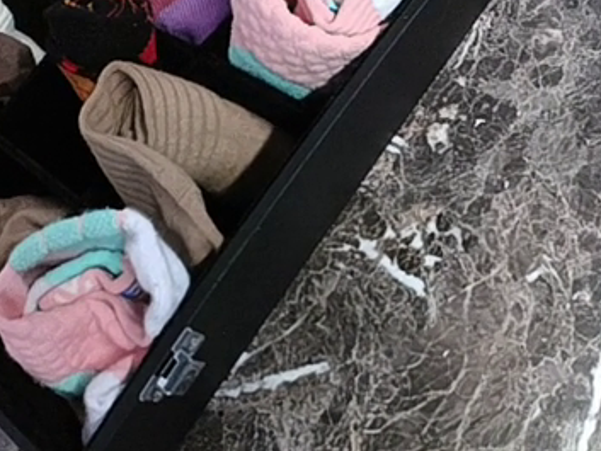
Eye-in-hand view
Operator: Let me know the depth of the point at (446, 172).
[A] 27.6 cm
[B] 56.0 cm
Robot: A
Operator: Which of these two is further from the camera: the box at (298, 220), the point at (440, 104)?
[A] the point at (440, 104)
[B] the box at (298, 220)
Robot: A
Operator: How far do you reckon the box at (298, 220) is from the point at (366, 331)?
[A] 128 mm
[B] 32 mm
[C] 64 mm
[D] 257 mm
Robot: C
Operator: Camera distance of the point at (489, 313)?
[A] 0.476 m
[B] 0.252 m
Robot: B
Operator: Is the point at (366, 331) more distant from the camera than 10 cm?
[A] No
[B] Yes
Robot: B
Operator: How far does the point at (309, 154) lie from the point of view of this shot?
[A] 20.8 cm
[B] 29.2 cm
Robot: A
